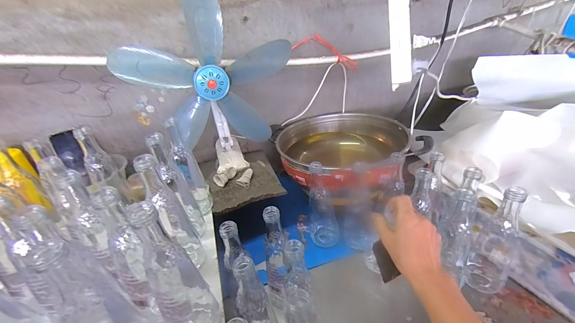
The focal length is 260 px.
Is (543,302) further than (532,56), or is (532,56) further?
(532,56)

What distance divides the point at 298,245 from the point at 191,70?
44.8cm

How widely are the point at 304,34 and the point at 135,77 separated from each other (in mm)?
436

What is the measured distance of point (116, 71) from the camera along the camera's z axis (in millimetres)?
531

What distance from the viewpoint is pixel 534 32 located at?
791 mm

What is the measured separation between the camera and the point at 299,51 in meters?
0.727

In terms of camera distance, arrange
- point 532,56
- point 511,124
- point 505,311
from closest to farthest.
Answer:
point 505,311
point 511,124
point 532,56

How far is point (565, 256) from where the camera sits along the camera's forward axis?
393 mm

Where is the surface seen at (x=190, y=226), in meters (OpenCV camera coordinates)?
(-0.159, 0.108, 0.427)

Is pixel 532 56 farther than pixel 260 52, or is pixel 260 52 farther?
pixel 532 56

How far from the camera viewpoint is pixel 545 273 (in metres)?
0.439

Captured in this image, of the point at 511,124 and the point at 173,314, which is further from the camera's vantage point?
the point at 511,124

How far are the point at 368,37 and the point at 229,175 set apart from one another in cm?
57.5

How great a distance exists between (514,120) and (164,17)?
0.800 metres

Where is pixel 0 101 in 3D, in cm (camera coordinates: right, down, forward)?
(-65.1, -13.6, 58.7)

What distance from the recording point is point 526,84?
0.745 meters

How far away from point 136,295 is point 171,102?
504mm

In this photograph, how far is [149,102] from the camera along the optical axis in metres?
0.672

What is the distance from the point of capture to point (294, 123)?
2.618 ft

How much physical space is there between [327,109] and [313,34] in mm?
230

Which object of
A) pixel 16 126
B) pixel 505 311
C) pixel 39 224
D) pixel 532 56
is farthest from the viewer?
pixel 532 56

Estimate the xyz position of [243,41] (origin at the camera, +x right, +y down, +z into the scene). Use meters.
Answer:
(-0.114, -0.310, 0.668)

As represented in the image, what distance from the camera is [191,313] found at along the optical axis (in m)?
0.310
